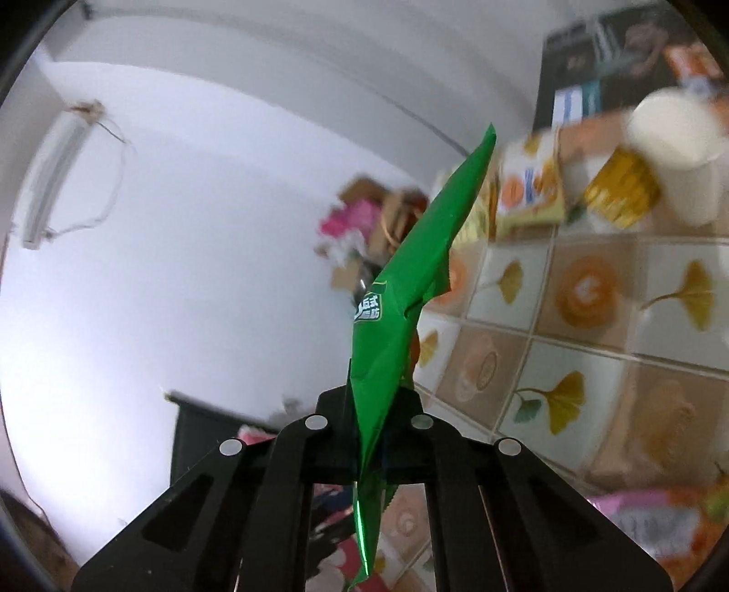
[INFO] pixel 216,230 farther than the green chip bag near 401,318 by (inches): 44.1
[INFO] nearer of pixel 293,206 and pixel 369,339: pixel 369,339
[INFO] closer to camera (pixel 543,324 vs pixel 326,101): pixel 543,324
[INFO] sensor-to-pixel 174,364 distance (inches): 45.1
